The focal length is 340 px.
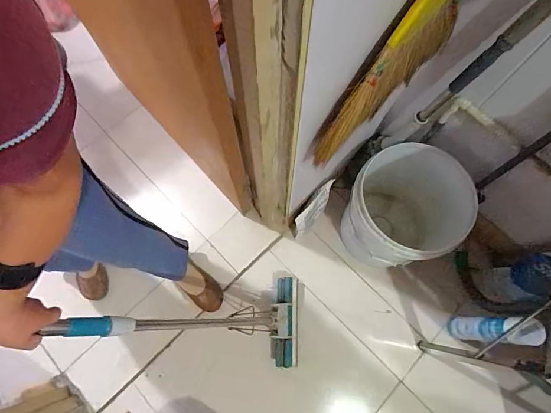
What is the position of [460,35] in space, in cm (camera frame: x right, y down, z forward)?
(43.3, -40.0, 78.6)

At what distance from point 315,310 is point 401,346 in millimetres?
297

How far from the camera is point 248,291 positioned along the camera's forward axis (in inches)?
44.78

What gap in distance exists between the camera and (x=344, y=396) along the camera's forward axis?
1.05 metres

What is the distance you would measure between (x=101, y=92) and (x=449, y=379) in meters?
1.51

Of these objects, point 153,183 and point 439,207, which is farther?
point 153,183

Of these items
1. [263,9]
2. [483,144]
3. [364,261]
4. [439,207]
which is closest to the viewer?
[263,9]

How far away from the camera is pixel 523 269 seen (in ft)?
3.37

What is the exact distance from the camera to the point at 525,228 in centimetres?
102.0

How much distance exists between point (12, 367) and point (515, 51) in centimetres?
160.5

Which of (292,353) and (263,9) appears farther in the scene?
(292,353)

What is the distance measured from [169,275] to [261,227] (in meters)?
0.35

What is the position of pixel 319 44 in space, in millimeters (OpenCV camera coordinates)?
(56, -204, 425)

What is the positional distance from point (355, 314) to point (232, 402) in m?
0.48

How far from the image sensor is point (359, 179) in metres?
0.89

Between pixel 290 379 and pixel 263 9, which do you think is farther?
pixel 290 379

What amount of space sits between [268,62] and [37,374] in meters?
1.26

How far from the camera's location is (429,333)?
3.595ft

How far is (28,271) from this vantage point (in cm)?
38.1

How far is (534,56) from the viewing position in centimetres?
63.5

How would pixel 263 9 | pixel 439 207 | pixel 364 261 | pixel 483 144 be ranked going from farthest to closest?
pixel 364 261 → pixel 439 207 → pixel 483 144 → pixel 263 9

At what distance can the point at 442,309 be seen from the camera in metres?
1.13

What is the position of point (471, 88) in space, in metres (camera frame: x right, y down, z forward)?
(0.447, -0.268, 0.767)
